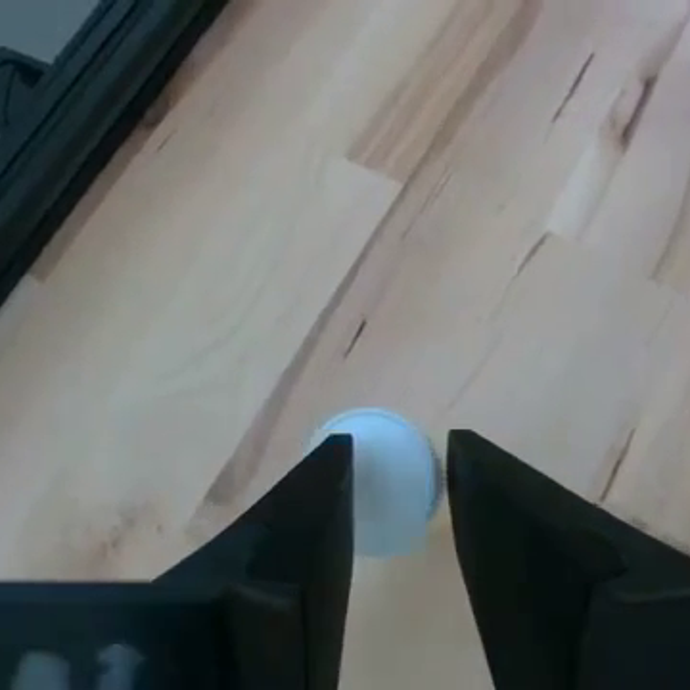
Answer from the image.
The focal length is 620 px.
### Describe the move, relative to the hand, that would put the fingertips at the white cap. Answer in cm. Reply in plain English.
0.3 cm left, 0.4 cm down and 0.3 cm back in the hand's frame.

